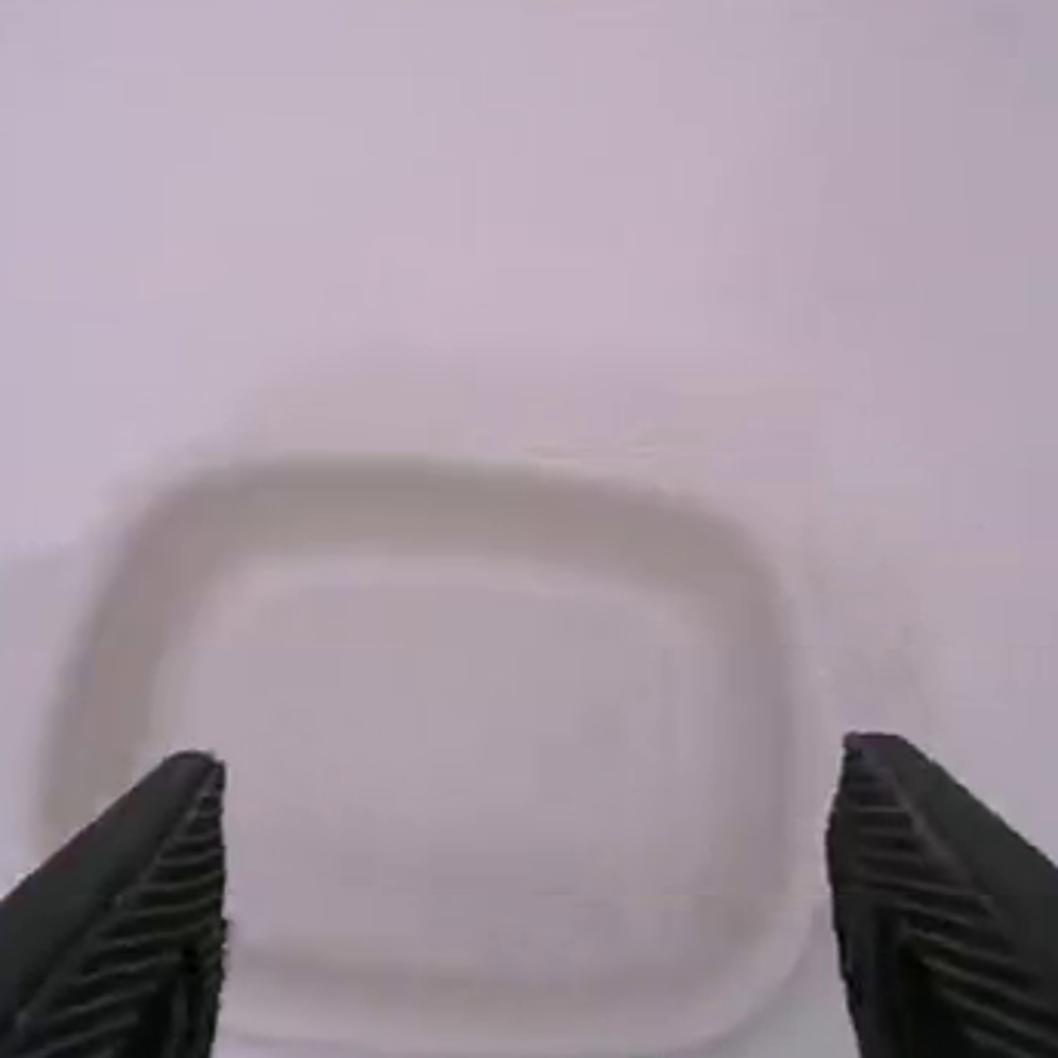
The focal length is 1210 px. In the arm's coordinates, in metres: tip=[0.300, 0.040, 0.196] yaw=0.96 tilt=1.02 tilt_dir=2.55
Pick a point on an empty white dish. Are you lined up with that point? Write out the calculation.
Empty white dish: pixel (438, 487)
Going straight down, the gripper lands at: (571, 1020)
Gap right in the image ≈ -0.034 m
Gap up in the image ≈ 0.132 m
Image right, in the arm's axes = (cos(yaw), sin(yaw)) = (cos(0.96), sin(0.96)) = (0.574, 0.819)
Image up, in the arm's axes = (-sin(yaw), cos(yaw)) = (-0.819, 0.574)
Move = gap right × image right + gap up × image up = -0.034 × (0.574, 0.819) + 0.132 × (-0.819, 0.574) = (-0.128, 0.048) m
New position = tip + move = (0.300, 0.040) + (-0.128, 0.048) = (0.172, 0.088) m
Length of the move = √((-0.128)² + 0.048²) = 0.137 m
Lined up (within 0.02 m)? 0.137 ≥ 0.02, so no
